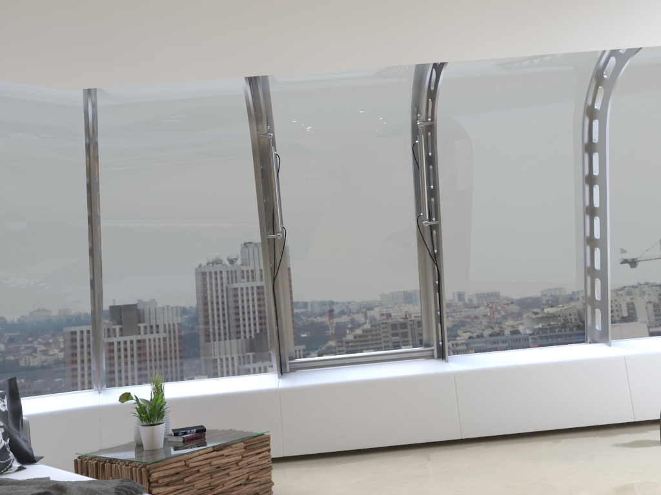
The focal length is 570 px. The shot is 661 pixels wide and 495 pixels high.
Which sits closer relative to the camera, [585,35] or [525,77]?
[585,35]

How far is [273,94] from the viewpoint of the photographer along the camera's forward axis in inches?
194

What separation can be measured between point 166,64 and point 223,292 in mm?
2298

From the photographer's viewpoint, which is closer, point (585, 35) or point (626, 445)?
point (585, 35)

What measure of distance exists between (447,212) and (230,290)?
2.17m

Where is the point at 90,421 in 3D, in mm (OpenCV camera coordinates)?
(-2039, 1481, 4854)

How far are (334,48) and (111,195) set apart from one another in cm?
262

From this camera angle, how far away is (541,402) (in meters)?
5.02

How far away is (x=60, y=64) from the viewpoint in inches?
143

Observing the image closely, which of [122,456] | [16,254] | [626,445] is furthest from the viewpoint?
[16,254]

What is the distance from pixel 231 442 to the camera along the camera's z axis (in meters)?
3.77

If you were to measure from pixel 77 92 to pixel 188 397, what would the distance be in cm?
272

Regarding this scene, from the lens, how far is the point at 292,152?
5233mm

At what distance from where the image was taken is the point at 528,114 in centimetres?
526

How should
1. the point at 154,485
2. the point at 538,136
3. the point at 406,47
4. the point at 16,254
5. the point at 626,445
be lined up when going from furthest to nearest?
1. the point at 538,136
2. the point at 16,254
3. the point at 626,445
4. the point at 406,47
5. the point at 154,485

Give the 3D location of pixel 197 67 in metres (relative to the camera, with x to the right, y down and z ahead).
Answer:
(-0.89, -1.21, 3.85)

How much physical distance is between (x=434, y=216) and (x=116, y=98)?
296 cm

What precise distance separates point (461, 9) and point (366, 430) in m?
3.40

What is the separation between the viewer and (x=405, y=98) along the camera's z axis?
16.7 ft

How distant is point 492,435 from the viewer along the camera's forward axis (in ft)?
16.3

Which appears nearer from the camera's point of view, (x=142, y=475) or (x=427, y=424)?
(x=142, y=475)

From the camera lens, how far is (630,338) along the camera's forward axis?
565 cm

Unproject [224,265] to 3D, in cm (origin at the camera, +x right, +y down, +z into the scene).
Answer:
(-99, 17, 535)
